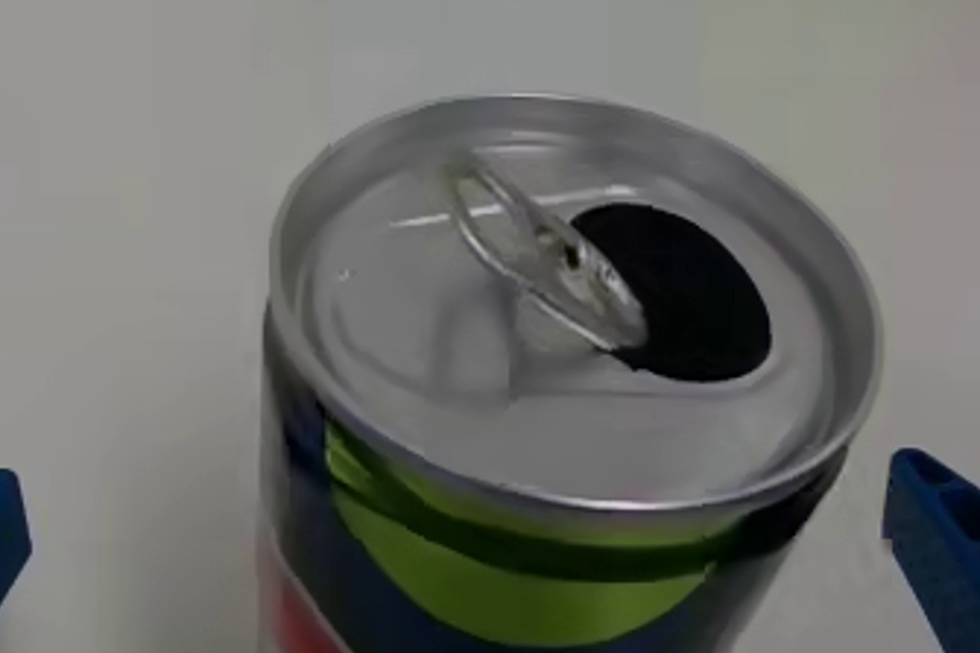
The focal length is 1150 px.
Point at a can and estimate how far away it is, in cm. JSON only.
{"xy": [522, 446], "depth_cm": 8.4}
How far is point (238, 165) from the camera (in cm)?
27.1
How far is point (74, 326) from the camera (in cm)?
22.2
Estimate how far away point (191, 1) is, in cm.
33.8
